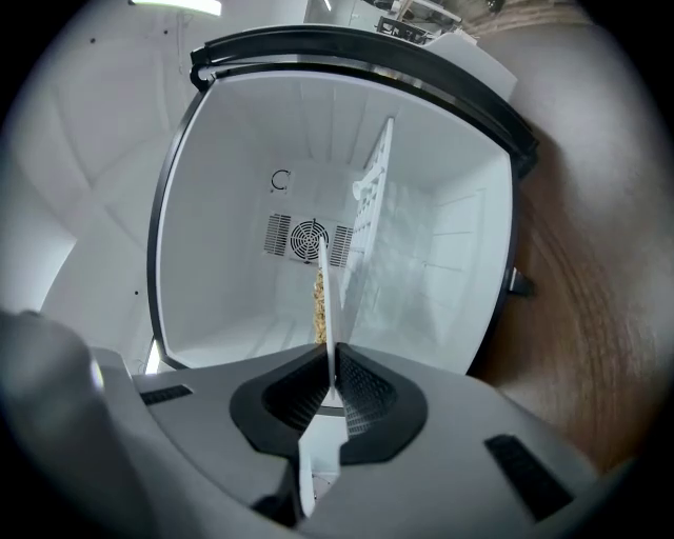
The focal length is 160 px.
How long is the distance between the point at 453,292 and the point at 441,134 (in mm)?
238

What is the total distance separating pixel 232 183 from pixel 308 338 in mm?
311

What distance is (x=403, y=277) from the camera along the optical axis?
1.162ft

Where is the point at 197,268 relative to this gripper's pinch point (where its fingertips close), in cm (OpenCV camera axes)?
(-20.2, -5.2, 8.8)

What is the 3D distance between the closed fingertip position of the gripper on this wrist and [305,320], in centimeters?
25.4

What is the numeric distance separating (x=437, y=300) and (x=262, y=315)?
13.97 inches

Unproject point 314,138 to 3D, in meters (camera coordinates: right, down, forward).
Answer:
(-0.039, -0.224, 0.229)

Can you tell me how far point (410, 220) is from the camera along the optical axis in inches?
13.28

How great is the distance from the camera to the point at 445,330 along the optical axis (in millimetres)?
223

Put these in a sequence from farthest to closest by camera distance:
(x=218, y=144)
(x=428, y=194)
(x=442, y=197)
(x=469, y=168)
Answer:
(x=428, y=194) → (x=442, y=197) → (x=469, y=168) → (x=218, y=144)

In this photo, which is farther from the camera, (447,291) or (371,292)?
(371,292)

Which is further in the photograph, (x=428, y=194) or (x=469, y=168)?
(x=428, y=194)

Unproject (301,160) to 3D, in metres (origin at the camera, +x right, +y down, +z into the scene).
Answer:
(-0.076, -0.235, 0.304)

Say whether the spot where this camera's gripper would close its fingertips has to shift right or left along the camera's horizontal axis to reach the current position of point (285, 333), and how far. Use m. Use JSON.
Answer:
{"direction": "left", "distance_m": 0.089}

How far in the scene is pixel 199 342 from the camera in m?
0.180

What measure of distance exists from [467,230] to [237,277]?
0.446 m

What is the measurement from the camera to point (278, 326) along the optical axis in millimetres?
297

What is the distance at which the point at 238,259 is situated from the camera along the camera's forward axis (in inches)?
12.02

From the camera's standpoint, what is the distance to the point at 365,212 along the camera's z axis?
0.220 metres

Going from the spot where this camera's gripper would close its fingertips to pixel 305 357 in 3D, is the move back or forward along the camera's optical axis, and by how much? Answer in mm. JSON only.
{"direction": "back", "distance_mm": 20}

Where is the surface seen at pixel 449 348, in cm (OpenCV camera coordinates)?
(17.6, 12.7, 20.4)

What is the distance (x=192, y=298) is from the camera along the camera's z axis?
0.616 ft

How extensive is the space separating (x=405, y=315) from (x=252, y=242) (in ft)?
1.280

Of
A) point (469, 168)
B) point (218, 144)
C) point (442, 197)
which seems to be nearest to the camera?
point (218, 144)

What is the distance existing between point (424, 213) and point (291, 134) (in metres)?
0.319

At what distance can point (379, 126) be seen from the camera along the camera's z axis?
17.6 centimetres

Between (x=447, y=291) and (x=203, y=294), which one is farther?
(x=447, y=291)
